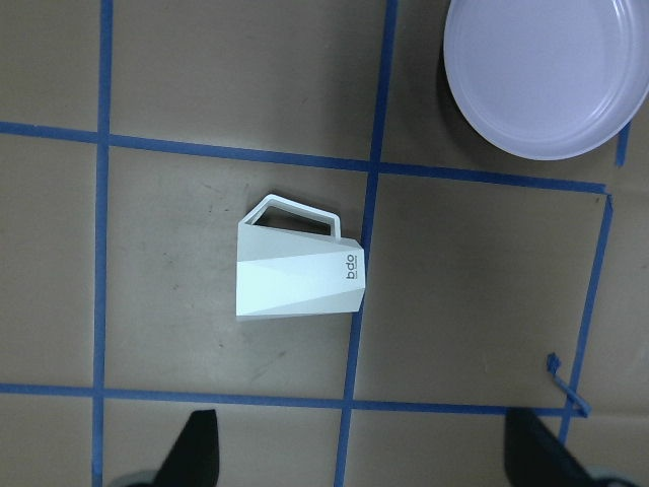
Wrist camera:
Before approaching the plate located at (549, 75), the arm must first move 19.2 centimetres right and 18.4 centimetres up.
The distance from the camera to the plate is 43.1 centimetres.
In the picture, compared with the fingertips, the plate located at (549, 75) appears higher.
